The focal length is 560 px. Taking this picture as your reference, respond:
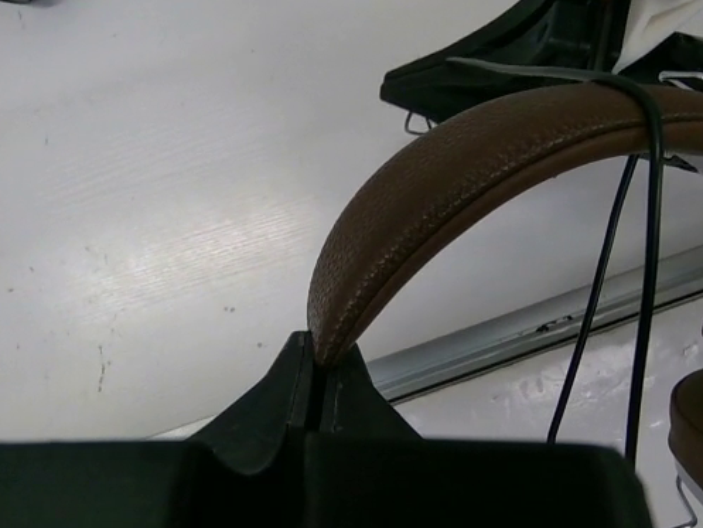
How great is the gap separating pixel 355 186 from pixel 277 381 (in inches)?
15.24

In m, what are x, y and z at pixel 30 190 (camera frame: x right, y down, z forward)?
(-0.275, -0.063, 0.473)

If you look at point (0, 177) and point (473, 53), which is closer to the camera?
point (473, 53)

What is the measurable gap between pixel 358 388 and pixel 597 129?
0.070 meters

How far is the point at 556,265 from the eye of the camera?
1.614 feet

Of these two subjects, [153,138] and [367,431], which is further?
[153,138]

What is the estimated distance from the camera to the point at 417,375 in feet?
1.609

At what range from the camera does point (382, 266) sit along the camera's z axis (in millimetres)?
112

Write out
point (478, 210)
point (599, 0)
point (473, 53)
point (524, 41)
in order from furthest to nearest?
point (473, 53) > point (524, 41) > point (599, 0) > point (478, 210)

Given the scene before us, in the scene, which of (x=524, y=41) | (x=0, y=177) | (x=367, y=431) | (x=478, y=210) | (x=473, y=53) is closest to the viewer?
(x=367, y=431)

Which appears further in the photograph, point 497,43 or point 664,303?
point 664,303

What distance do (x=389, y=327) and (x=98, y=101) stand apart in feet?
1.037

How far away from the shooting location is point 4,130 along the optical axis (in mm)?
472

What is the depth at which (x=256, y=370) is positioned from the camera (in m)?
0.484

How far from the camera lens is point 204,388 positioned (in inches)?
19.00

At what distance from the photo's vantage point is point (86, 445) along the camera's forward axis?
3.4 centimetres

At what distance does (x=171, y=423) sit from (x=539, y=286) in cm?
34.7

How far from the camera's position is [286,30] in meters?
0.480

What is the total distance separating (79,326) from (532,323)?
1.305ft

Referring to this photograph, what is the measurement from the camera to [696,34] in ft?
1.614

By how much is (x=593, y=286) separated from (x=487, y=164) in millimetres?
411

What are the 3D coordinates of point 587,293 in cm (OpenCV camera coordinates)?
(21.2, 2.7, 49.7)

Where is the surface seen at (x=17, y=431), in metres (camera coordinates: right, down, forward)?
(-0.293, 0.147, 0.477)
